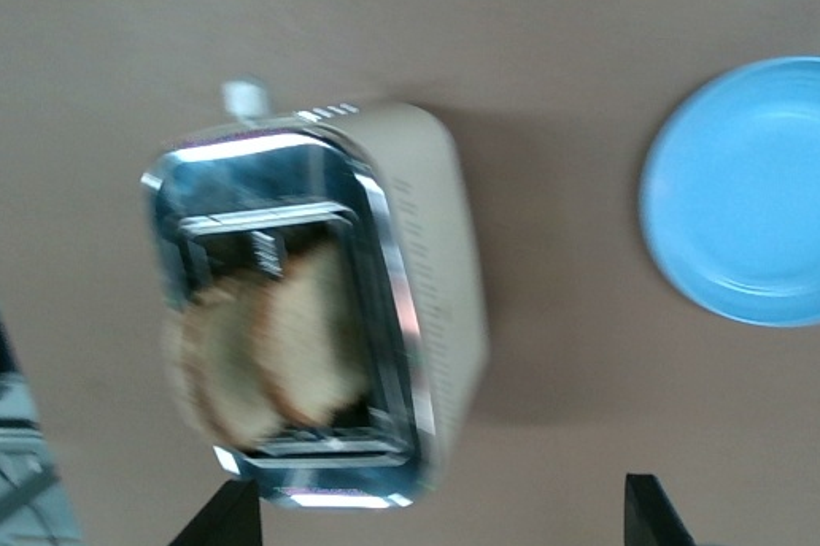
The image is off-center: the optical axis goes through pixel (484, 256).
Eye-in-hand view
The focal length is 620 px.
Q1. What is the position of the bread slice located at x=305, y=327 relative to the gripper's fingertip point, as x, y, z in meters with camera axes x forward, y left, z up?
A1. (0.177, 0.089, 0.022)

